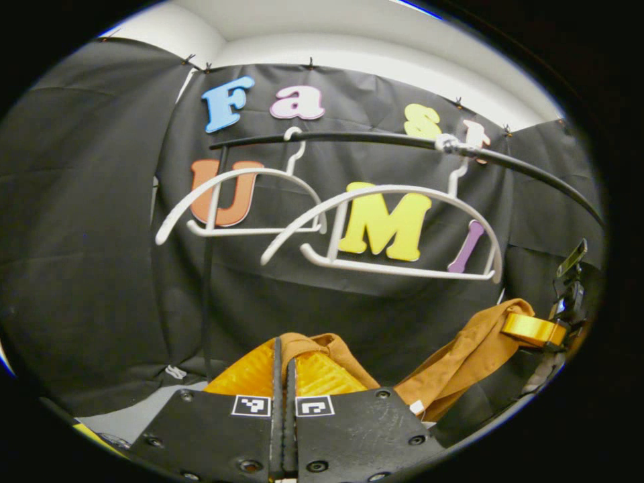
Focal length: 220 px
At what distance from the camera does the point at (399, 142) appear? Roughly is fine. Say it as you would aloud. twenty-two centimetres
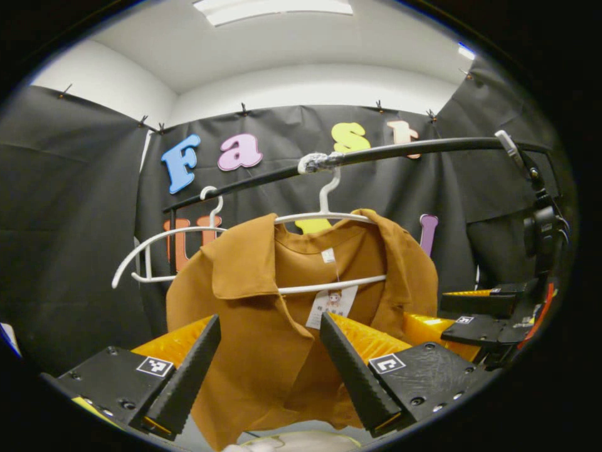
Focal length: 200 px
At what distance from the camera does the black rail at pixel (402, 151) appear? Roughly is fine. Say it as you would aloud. nineteen centimetres
